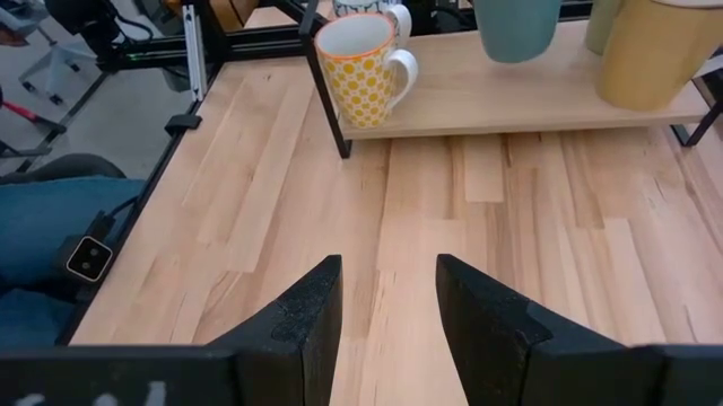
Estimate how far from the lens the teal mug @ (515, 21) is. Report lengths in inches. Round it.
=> 15 inches
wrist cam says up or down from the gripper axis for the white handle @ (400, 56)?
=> Up
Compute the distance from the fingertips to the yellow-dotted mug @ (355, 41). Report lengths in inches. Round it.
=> 14 inches
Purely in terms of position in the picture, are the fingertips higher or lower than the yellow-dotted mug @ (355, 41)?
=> Lower
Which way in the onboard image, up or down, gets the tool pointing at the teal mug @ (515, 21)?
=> Up
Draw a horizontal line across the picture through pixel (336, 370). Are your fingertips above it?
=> Yes
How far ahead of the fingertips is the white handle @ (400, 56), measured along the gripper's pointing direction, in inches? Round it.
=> 12 inches
